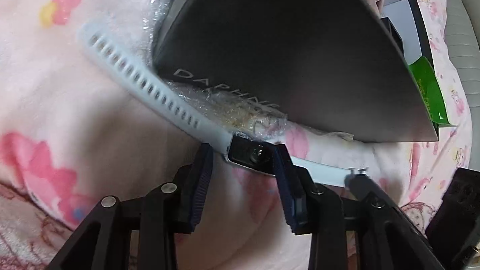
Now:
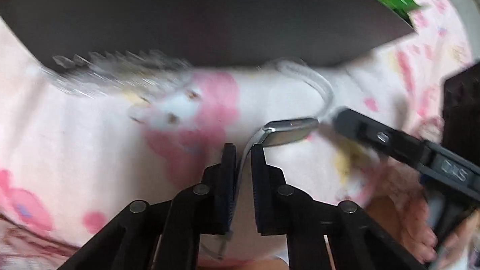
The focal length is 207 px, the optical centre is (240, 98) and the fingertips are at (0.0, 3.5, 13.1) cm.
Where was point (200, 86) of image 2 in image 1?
[284, 135]
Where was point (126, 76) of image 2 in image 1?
[233, 109]
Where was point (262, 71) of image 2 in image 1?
[325, 136]
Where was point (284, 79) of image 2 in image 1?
[335, 146]
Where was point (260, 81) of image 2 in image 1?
[321, 143]
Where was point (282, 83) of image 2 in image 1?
[334, 148]
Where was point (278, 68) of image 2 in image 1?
[335, 136]
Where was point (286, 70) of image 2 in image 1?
[339, 139]
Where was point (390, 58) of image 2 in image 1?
[408, 147]
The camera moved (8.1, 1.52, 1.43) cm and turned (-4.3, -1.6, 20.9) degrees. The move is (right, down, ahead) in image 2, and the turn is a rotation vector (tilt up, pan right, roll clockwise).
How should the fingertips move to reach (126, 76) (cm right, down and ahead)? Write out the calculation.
Match in image 1: (233, 109)
Lens distortion: too large to triangulate
Depth by eye ≈ 11.9 cm
Right of the camera ≈ -7.4 cm
Down from the camera ≈ -1.4 cm
From the fingertips = (right, down, depth) − fingertips = (-7.4, -1.4, 11.9) − (0.0, 3.5, 13.1) = (-7.4, -4.9, -1.2) cm
Between the fingers? no
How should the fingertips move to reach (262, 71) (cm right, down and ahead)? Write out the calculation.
Match in image 1: (325, 136)
Lens distortion: too large to triangulate
Depth by eye ≈ 17.0 cm
Right of the camera = (x − centre x) × depth ÷ focal length = (262 − 240) × 17.0 ÷ 207 = 1.8 cm
Down from the camera = (y − centre y) × depth ÷ focal length = (71 − 98) × 17.0 ÷ 207 = -2.2 cm
From the fingertips = (right, down, depth) − fingertips = (1.8, -2.2, 17.0) − (0.0, 3.5, 13.1) = (1.8, -5.7, 3.9) cm
Between the fingers? no
